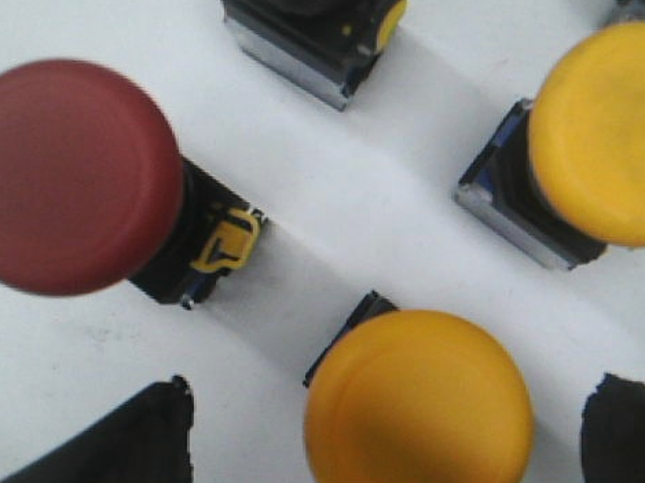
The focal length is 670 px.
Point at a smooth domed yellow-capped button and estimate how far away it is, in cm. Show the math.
Location: (417, 428)
Edges: (305, 427), (531, 427)
Size in the image = 531 - 305 = 226 px
Real size ≈ 3.7 cm
Depth = focal length × real size / size in the image = 670 × 3.7 / 226 = 11.0 cm
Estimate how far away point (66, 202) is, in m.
0.107
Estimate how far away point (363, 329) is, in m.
0.113
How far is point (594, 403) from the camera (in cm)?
11.6
